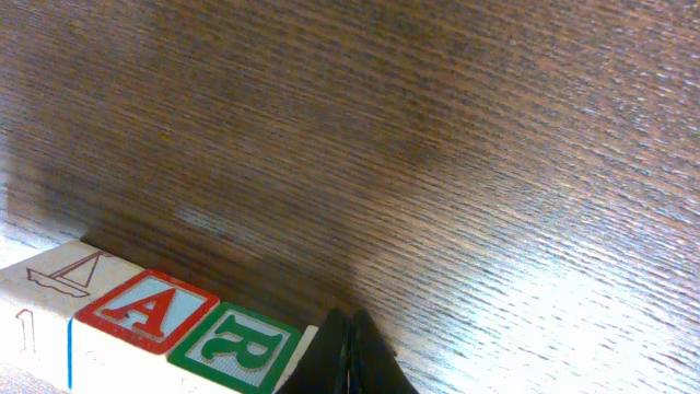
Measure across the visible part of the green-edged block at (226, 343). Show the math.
Physical size ≈ 2.9 cm
Endpoints: (193, 329), (283, 367)
Size in pixels = sqrt((283 - 193)^2 + (367 - 329)^2) = 98 px
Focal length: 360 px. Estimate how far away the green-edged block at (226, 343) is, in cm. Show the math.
Depth = focal length * physical size / size in pixels = 360 * 2.9 / 98 = 10.7 cm
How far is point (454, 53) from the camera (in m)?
0.084
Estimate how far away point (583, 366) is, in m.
0.098
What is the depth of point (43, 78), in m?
0.114
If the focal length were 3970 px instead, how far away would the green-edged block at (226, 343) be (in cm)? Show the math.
Depth = focal length * physical size / size in pixels = 3970 * 2.9 / 98 = 117.5 cm
